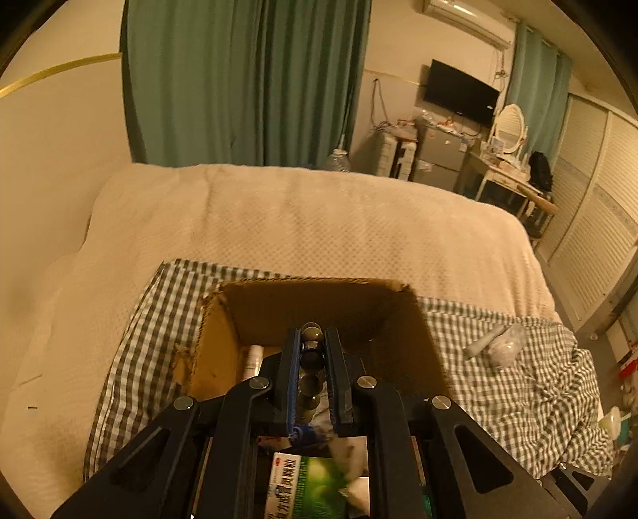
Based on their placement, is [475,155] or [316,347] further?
[475,155]

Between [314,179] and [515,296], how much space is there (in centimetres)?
58.0

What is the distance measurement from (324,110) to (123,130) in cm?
171.9

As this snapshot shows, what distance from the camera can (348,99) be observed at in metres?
1.687

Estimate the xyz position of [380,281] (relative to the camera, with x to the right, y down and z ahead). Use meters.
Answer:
(0.075, 0.009, 0.254)

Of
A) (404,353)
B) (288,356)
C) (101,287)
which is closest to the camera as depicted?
(288,356)

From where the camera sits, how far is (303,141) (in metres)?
1.998

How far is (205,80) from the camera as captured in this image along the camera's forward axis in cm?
92.5

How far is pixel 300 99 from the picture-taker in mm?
1717

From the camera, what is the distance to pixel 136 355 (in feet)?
0.857

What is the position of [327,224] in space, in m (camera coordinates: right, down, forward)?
(0.034, -0.093, 0.467)

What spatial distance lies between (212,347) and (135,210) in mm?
452

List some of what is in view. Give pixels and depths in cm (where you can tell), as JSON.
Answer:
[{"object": "green medicine box", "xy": [311, 487]}, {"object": "dark bead bracelet", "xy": [311, 359]}, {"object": "cream blanket", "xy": [319, 223], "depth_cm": 46.7}]

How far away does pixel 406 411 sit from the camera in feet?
0.222

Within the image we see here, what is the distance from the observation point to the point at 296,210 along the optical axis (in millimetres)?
482

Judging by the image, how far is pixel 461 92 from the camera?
134.2 cm

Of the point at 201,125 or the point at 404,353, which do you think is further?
the point at 201,125

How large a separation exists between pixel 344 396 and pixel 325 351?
0.094ft
